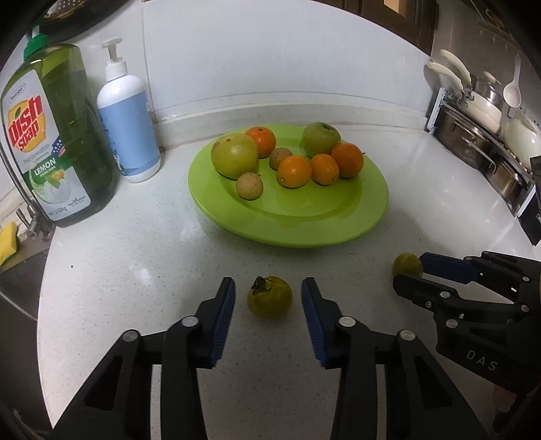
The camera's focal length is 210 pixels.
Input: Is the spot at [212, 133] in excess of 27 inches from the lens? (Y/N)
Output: N
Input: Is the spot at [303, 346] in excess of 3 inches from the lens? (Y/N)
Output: Y
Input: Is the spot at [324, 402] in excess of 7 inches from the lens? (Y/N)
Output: N
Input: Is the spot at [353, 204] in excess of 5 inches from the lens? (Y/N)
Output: Y
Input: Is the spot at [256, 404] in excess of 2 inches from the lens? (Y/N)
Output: Y
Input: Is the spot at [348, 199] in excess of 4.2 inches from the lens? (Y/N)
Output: Y
